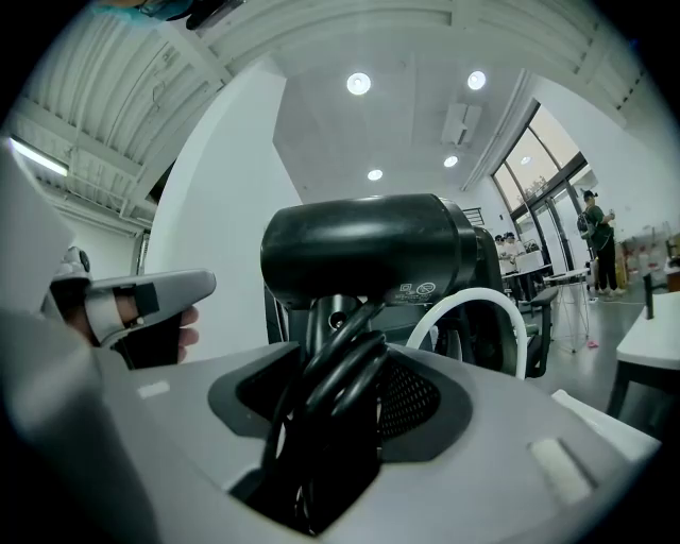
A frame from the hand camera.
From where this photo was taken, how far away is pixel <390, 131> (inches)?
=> 141.7 in
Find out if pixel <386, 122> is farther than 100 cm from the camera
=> yes
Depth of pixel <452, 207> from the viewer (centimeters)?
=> 10.1 cm
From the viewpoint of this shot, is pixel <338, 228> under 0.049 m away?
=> no
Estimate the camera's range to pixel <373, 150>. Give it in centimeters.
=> 420.0 cm
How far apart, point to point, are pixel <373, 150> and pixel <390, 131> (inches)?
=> 30.2 in
